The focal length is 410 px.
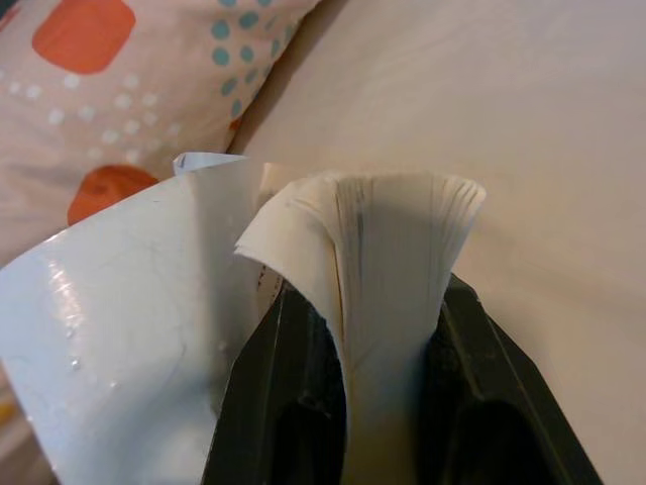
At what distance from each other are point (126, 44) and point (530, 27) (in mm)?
236

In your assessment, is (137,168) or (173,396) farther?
(137,168)

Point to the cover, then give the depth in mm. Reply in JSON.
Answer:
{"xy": [130, 332], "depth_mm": 77}

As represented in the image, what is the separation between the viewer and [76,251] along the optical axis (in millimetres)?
82

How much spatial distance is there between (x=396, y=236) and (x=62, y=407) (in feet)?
0.214

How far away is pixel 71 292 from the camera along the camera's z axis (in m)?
0.078

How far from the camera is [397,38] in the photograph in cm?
28.7

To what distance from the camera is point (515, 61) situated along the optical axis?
22.4 cm

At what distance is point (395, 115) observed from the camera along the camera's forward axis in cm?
25.2

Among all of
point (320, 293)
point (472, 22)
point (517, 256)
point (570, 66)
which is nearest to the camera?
point (320, 293)

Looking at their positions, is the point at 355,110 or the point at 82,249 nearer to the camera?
the point at 82,249

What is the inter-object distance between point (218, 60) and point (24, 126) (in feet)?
0.405

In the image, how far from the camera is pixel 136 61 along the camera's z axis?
0.250m

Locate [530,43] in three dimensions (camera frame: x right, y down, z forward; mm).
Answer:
(113, -106, 224)

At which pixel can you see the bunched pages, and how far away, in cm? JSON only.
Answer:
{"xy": [389, 253], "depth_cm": 6.6}

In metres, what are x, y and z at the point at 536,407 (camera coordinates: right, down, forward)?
(0.032, 0.025, 0.061)

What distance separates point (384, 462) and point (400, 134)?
0.203 m

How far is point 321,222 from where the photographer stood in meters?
0.066

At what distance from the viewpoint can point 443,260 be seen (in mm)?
68
